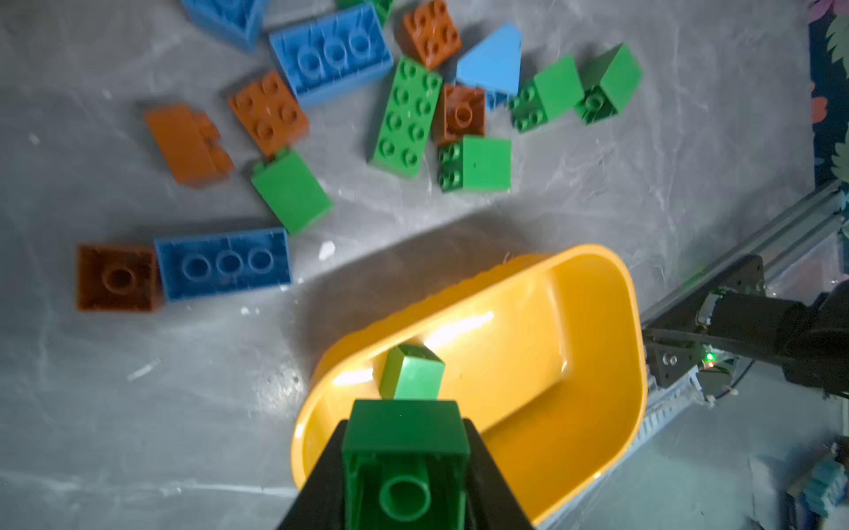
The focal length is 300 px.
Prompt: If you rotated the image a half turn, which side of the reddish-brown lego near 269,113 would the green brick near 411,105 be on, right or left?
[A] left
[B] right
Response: A

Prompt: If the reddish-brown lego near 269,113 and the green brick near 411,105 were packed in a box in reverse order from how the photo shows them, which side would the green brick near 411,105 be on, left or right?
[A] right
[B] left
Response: B

